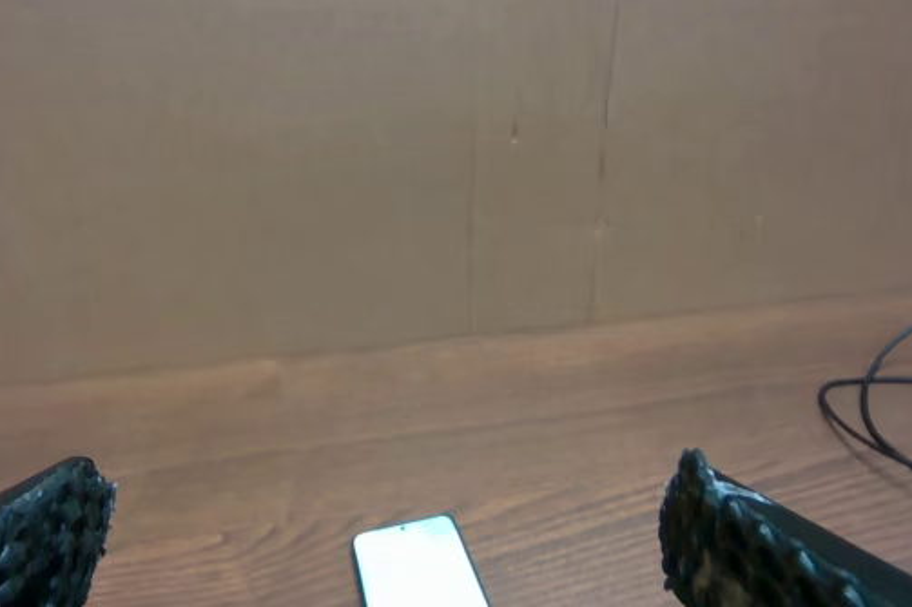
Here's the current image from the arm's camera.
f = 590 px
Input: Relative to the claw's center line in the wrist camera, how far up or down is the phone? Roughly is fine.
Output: 272mm down
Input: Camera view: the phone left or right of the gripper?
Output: Right
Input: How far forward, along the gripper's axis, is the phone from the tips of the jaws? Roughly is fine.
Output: 202mm
